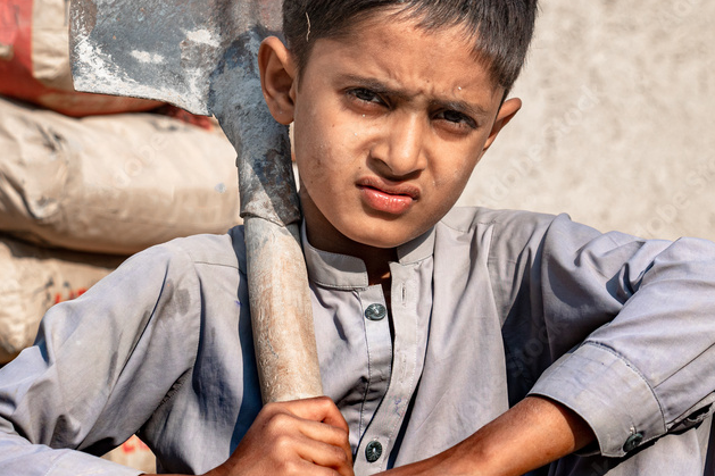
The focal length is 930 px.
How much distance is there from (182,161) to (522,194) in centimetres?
122

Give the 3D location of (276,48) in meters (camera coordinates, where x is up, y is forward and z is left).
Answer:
(0.30, 1.45, 0.13)

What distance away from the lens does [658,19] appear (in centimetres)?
322

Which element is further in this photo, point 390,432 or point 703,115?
point 703,115

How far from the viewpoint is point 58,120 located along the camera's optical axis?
2.31 meters

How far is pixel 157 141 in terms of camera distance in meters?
2.44

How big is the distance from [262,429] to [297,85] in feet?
1.79

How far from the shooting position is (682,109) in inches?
129

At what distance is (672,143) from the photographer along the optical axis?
3273 millimetres

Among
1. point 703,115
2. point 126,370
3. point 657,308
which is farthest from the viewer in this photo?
point 703,115

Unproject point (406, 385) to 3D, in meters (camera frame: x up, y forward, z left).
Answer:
(-0.22, 1.40, -0.07)

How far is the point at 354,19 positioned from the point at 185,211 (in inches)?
47.9

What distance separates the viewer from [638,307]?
1.19 m

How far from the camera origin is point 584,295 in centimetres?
130

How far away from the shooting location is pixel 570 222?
57.2 inches

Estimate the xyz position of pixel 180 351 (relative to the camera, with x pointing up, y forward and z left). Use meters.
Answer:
(-0.17, 1.43, 0.26)

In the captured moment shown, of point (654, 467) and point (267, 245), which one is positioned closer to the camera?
point (654, 467)

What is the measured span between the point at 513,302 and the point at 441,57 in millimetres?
414

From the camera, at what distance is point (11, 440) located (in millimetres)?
1229

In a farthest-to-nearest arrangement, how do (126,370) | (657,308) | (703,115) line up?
(703,115) → (126,370) → (657,308)

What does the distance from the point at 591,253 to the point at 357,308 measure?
0.36m

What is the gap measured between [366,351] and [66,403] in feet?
1.39
